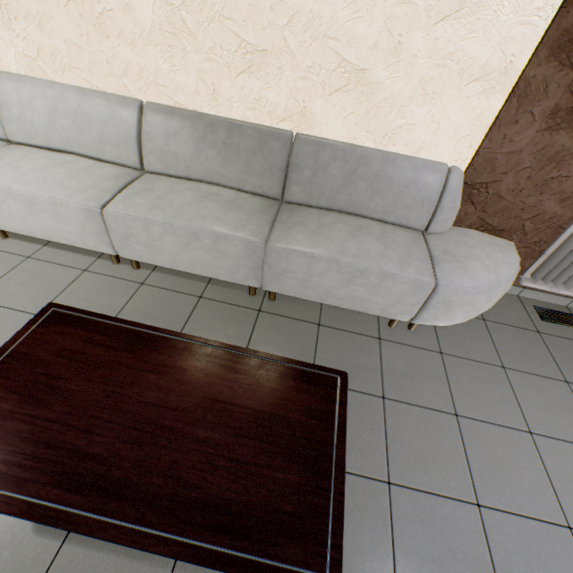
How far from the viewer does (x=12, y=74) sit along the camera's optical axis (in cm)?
228

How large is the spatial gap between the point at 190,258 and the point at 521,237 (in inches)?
113

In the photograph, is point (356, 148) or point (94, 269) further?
point (94, 269)

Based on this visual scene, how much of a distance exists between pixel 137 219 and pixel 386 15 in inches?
82.2

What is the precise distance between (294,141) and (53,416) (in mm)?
2189

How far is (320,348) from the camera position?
7.12 ft

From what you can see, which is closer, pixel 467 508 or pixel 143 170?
pixel 467 508

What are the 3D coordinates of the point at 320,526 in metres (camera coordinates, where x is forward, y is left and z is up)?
(1.00, -0.12, -0.84)

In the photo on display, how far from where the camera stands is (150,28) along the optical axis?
79.7 inches

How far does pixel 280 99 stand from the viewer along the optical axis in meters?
2.18

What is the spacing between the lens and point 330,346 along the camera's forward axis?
2.20 metres

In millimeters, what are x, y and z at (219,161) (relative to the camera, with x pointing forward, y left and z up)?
(2299, 535, 1002)

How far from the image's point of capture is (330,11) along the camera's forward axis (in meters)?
1.80

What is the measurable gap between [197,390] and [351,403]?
1.08 meters

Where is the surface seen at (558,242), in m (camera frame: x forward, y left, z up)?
(2.51, -2.38, 0.39)

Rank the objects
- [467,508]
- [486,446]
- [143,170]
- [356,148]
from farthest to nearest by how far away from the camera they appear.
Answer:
1. [143,170]
2. [356,148]
3. [486,446]
4. [467,508]

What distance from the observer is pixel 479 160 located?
2.19 metres

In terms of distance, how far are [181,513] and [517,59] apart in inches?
117

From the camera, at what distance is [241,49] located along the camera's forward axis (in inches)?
79.4

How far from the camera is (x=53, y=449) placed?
1056mm

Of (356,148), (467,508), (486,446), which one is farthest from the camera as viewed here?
(356,148)

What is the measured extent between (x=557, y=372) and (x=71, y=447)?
3.25 m
